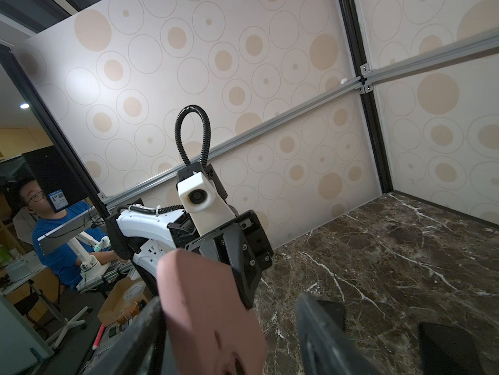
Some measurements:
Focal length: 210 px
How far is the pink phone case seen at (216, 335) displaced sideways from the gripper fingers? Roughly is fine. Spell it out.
Six millimetres to the left
